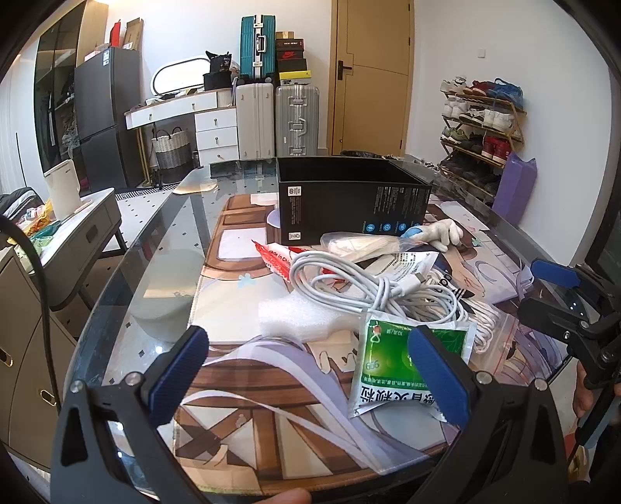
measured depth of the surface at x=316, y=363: 155 mm
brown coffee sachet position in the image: not found
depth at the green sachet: 123 mm
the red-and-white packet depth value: 184 mm
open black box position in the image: x=351, y=202
